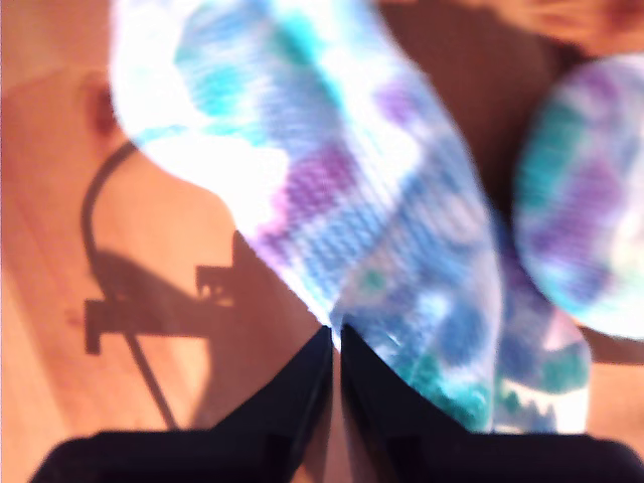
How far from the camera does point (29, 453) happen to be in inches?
6.36

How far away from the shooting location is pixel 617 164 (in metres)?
0.11

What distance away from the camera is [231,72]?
0.399 ft

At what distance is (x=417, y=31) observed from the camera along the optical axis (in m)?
0.14

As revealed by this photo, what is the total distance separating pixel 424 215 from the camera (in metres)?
0.12

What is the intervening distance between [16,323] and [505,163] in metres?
0.17

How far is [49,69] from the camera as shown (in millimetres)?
152

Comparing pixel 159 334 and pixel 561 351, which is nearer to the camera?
pixel 561 351

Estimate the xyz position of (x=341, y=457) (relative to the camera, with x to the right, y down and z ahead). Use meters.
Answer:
(0.004, 0.069, 0.147)

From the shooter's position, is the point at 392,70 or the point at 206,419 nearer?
the point at 392,70

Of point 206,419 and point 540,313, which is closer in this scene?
point 540,313

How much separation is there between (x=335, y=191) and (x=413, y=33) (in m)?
0.06

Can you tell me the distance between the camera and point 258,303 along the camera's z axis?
0.15m

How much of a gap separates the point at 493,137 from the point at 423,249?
0.04 m

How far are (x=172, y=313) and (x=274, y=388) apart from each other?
0.07 metres

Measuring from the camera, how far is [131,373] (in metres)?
0.15

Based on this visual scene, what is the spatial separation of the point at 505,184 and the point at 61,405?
0.16 meters

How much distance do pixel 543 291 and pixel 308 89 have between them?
82 millimetres

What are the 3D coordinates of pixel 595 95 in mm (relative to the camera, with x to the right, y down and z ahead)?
(64, -35, 111)

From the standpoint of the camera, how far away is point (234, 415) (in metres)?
0.08

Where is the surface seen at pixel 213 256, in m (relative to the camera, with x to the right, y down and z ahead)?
(-0.037, 0.005, 0.149)
